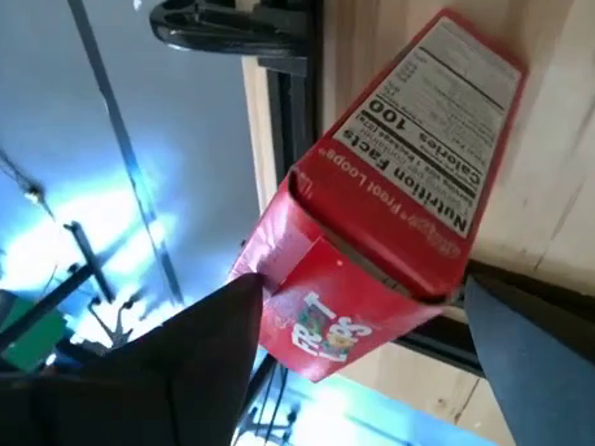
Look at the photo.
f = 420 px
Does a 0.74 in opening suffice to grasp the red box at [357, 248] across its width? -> No
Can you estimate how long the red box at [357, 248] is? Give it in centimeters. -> 13.4
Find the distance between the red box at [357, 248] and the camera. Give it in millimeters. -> 84
